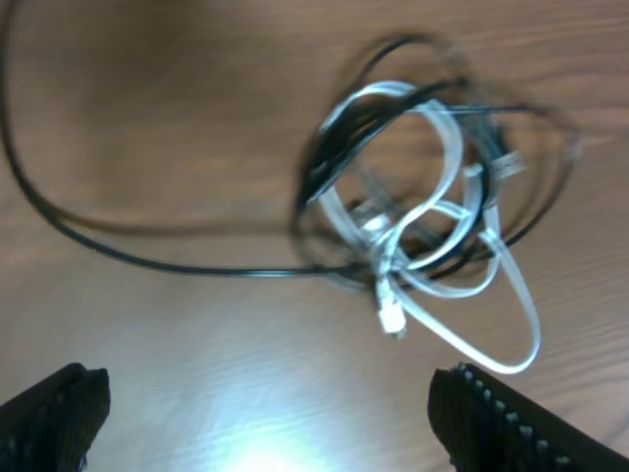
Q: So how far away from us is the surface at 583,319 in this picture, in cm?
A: That's 33.4 centimeters.
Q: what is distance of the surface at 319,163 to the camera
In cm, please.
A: The camera is 27.4 centimeters from the surface at 319,163.
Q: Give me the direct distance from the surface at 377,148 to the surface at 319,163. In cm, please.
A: Just about 4.1 centimeters.
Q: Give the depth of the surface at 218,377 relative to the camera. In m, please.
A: I'd estimate 0.255 meters.
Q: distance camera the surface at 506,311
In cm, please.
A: Roughly 31.4 centimeters.
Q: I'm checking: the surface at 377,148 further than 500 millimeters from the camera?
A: no
